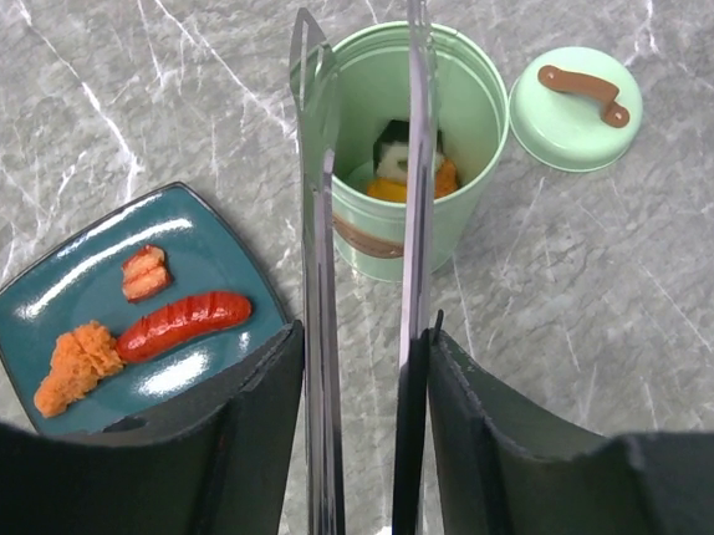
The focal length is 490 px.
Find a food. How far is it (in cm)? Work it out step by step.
Pixel: (194, 316)
Edges: (117, 348), (245, 298)
Apparent size = √((245 − 117)² + (348 − 298)²) = 137 px
Real size ≈ 9.2 cm
Depth = focal length × real size ÷ apparent size = 490 × 9.2 ÷ 137 = 32.9 cm
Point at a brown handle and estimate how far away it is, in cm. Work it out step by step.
Pixel: (565, 82)
Edges: (546, 65), (628, 115)
Apparent size = √((628 − 546)² + (115 − 65)²) = 96 px
Real size ≈ 7.7 cm
Depth = focal length × real size ÷ apparent size = 490 × 7.7 ÷ 96 = 39.3 cm
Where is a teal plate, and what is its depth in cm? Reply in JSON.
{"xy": [70, 289], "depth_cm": 35.8}
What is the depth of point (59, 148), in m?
0.40
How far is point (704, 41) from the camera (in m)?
0.44
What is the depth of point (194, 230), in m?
0.37
